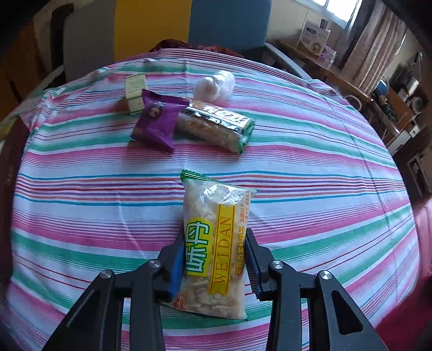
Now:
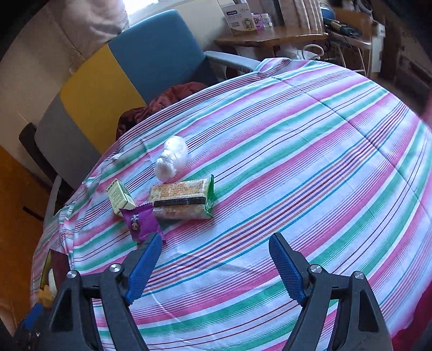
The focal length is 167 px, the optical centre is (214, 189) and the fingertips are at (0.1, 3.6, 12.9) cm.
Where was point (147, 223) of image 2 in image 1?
[167, 118]
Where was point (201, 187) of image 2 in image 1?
[243, 121]
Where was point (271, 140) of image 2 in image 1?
[308, 130]
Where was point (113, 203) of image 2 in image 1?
[128, 90]
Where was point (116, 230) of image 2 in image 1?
[109, 120]
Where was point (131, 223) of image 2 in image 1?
[150, 107]
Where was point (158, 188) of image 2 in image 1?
[191, 99]
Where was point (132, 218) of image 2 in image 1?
[155, 103]
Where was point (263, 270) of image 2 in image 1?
[276, 228]
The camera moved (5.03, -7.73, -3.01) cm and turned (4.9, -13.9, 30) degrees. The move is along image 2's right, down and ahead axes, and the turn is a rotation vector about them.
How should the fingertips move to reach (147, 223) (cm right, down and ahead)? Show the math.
Match in image 1: (167, 118)
Lens distortion: too large to triangulate
Depth by eye: about 19.3 cm
Right of the camera: about -8.5 cm
Down from the camera: about 4.3 cm
From the fingertips = (right, down, depth) - fingertips = (-8.5, 4.3, 19.3) - (0.1, 3.6, 12.9) = (-8.6, 0.7, 6.4) cm
If I closed now, would that point be between the fingertips? no
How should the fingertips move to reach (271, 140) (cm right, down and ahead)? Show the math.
Match in image 1: (308, 130)
Lens distortion: too large to triangulate
Depth by eye: about 22.3 cm
Right of the camera: about 8.2 cm
Down from the camera: about -7.0 cm
From the fingertips = (right, down, depth) - fingertips = (8.2, -7.0, 22.3) - (0.1, 3.6, 12.9) = (8.1, -10.6, 9.4) cm
If I closed now, would that point be between the fingertips? no
